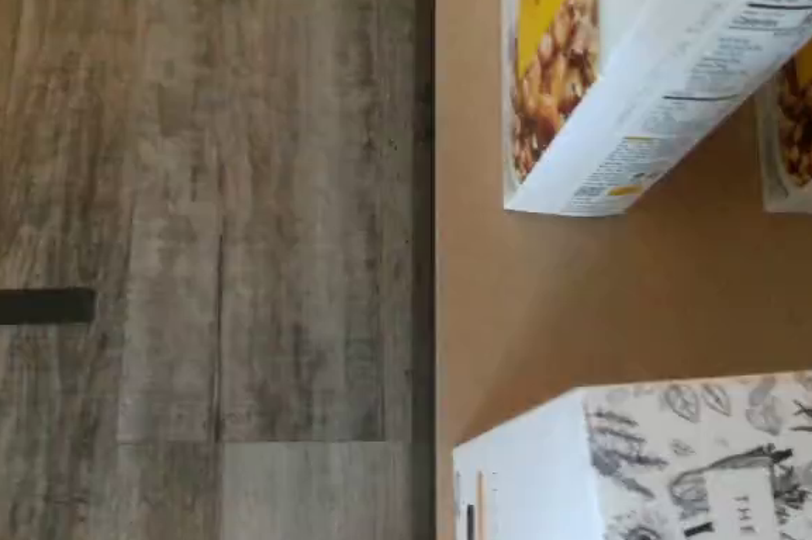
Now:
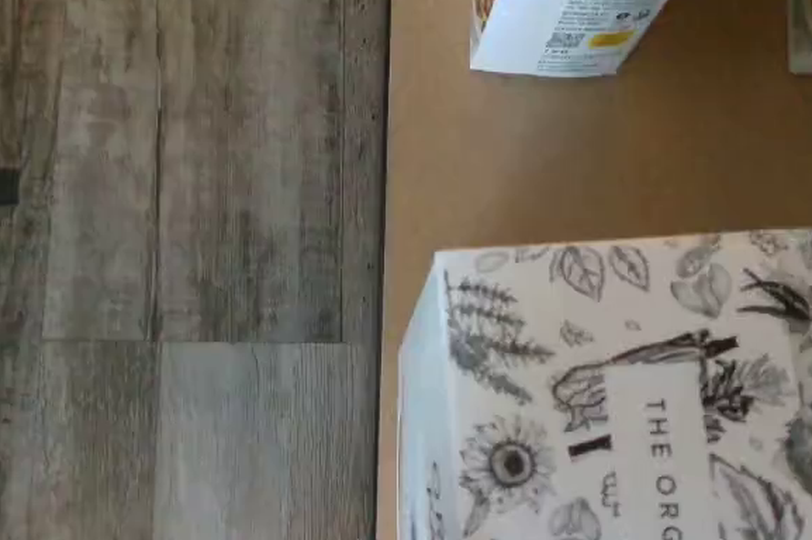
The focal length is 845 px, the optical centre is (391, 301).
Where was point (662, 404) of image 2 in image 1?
[746, 498]
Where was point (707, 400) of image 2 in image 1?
[776, 494]
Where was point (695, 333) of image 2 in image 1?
[765, 447]
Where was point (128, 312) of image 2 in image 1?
[193, 416]
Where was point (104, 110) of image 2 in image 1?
[172, 236]
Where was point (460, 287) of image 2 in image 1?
[596, 414]
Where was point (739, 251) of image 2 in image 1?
[789, 387]
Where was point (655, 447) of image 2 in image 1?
[743, 529]
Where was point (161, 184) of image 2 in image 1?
[222, 301]
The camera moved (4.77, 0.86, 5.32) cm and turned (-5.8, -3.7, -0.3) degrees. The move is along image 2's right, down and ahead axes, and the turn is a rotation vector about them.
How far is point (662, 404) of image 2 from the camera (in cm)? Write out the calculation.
In image 1: (746, 498)
Lens distortion: small
With the camera's turn undone = (746, 498) rotated by (5.8, 3.7, 0.3) degrees = (804, 416)
Shift in x = 804 − 662 = 142 px
Pixels from centre = 804 − 391 = 413 px
Depth = (focal length × move right − pixels from centre × move ahead) ÷ shift = (845 × 4.77 − 413 × 5.32) ÷ 142 = (4030.65 − 2197.16) ÷ 142 = 1833.49 ÷ 142 = 12.9 cm
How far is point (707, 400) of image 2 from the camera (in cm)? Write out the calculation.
In image 1: (776, 494)
Lens distortion: small
With the camera's turn undone = (776, 494) rotated by (5.8, 3.7, 0.3) degrees = (835, 413)
Shift in x = 835 − 707 = 128 px
Pixels from centre = 835 − 391 = 444 px
Depth = (focal length × move right − pixels from centre × move ahead) ÷ shift = (845 × 4.77 − 444 × 5.32) ÷ 128 = (4030.65 − 2362.08) ÷ 128 = 1668.57 ÷ 128 = 13.0 cm
